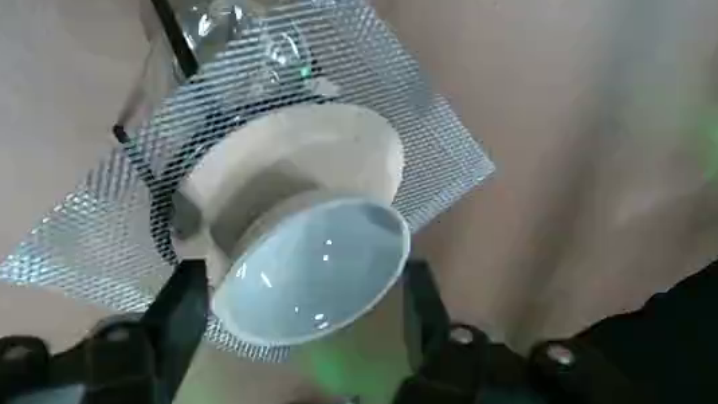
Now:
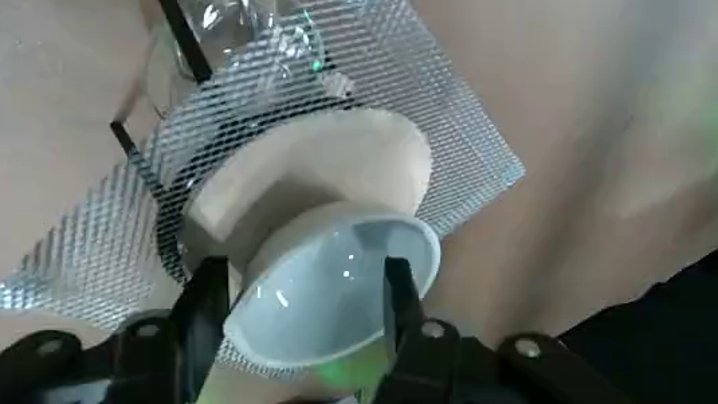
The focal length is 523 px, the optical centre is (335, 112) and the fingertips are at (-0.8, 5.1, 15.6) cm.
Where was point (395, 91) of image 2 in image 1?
[367, 91]
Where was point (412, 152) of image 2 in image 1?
[384, 145]
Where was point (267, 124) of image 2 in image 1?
[248, 115]
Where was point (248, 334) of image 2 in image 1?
[235, 312]
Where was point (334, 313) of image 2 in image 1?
[316, 294]
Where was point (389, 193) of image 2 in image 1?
[365, 184]
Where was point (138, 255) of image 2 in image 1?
[133, 237]
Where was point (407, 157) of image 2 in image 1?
[379, 150]
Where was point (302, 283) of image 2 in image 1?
[284, 265]
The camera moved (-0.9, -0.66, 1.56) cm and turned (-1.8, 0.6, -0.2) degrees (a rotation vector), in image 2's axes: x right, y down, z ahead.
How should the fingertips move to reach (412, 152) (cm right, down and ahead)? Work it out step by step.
Match in image 1: (384, 145)
Lens distortion: small
Corrected for the turn = (384, 145) rotated by (1.8, -0.6, 0.2) degrees = (378, 129)
Parallax in x = 378 − 412 = -34 px
Pixels from centre = 378 − 335 = 43 px
Depth = (focal length × move right − pixels from centre × move ahead) ÷ parallax = (523 × (-0.9) − 43 × 1.56) ÷ (-34) = (-470.7 − 67.08) ÷ (-34) = -537.78 ÷ (-34) = 15.8 cm
Right of the camera = (x − centre x) × depth ÷ focal length = (412 − 335) × 15.8 ÷ 523 = 2.3 cm
Down from the camera = (y − centre y) × depth ÷ focal length = (152 − 112) × 15.8 ÷ 523 = 1.2 cm
From the fingertips = (right, down, depth) − fingertips = (2.3, 1.2, 15.8) − (-0.8, 5.1, 15.6) = (3.1, -3.9, 0.2) cm
Would the fingertips close on that exact spot? no
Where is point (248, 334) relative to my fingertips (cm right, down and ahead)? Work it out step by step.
Match in image 1: (235, 312)
Lens distortion: small
Corrected for the turn = (235, 312) rotated by (1.8, -0.6, 0.2) degrees = (230, 293)
Parallax in y = 293 − 334 = -41 px
Pixels from centre = 293 − 112 = 181 px
Depth = (focal length × move down − pixels from centre × move ahead) ÷ parallax = (523 × (-0.66) − 181 × 1.56) ÷ (-41) = (-345.18 − 282.36) ÷ (-41) = -627.54 ÷ (-41) = 15.3 cm
Right of the camera = (x − centre x) × depth ÷ focal length = (248 − 335) × 15.3 ÷ 523 = -2.5 cm
Down from the camera = (y − centre y) × depth ÷ focal length = (334 − 112) × 15.3 ÷ 523 = 6.5 cm
From the fingertips = (right, down, depth) − fingertips = (-2.5, 6.5, 15.3) − (-0.8, 5.1, 15.6) = (-1.7, 1.4, -0.3) cm
Would the fingertips close on that exact spot? maybe
